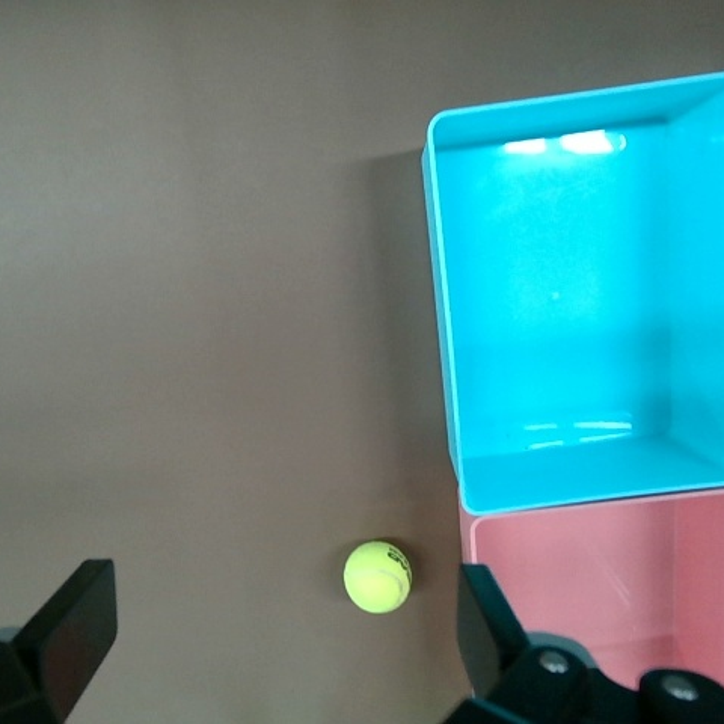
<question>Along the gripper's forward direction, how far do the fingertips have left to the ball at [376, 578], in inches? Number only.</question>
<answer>13.9</answer>
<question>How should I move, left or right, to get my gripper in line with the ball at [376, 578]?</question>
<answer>right</answer>
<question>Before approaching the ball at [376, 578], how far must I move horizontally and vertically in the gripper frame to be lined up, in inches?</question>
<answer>right by 2.2, down by 7.0</answer>
